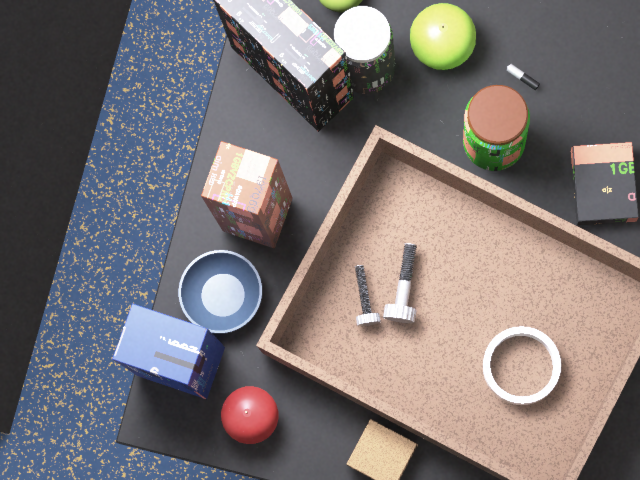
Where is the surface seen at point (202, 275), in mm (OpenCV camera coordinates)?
(-144, 43, 2170)

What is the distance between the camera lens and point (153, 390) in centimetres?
215.7

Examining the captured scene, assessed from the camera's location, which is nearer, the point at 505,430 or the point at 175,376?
the point at 175,376

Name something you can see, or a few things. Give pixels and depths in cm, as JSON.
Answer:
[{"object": "bolt", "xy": [364, 300], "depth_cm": 213.8}]

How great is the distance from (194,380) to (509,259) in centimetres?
42.0

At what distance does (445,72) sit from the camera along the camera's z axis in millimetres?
2207

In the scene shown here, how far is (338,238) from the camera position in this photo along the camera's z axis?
85.58 inches

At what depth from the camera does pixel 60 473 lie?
285.1cm

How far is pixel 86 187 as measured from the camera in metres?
2.936

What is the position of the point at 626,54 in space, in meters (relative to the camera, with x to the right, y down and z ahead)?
(0.380, -0.230, 2.197)

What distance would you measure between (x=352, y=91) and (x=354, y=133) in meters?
0.055

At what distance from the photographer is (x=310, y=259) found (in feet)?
6.883

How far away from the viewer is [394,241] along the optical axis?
2.169 meters

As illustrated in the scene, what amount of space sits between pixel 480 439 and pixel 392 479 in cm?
11.8

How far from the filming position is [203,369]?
2056 mm

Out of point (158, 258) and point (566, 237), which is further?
point (158, 258)

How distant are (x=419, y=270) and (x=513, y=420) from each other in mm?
214
